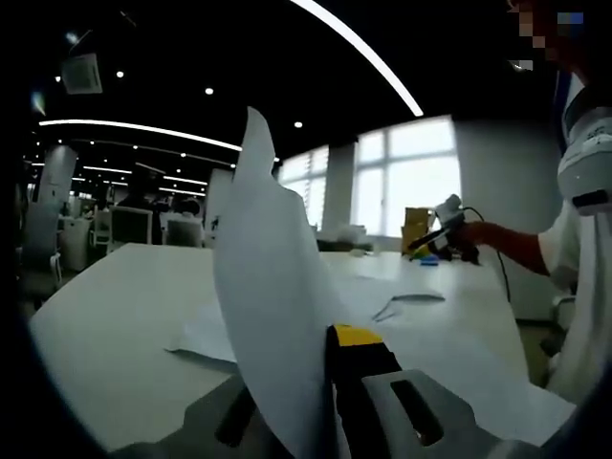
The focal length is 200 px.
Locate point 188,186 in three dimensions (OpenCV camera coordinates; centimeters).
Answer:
(-431.6, -136.5, 523.9)

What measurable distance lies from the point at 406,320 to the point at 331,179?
356.0cm

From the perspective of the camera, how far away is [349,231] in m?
2.764

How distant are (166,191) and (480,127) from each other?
7599mm

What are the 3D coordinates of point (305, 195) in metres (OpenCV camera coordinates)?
(-0.399, -0.714, 4.137)

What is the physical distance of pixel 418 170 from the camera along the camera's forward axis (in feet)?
8.311

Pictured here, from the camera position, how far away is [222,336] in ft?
0.587

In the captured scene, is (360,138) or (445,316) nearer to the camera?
(445,316)

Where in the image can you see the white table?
(105, 325)

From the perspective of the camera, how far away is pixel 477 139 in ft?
6.153

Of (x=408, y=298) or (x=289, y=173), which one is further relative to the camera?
(x=289, y=173)

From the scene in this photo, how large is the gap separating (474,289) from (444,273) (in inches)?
11.92

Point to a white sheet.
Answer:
[273,287]

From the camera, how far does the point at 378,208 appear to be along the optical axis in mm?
2960

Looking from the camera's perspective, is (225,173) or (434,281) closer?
(434,281)

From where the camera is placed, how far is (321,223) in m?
3.732

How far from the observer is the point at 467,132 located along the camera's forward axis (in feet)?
6.502

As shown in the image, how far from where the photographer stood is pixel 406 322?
0.872ft

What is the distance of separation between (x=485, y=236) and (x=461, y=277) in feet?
1.110
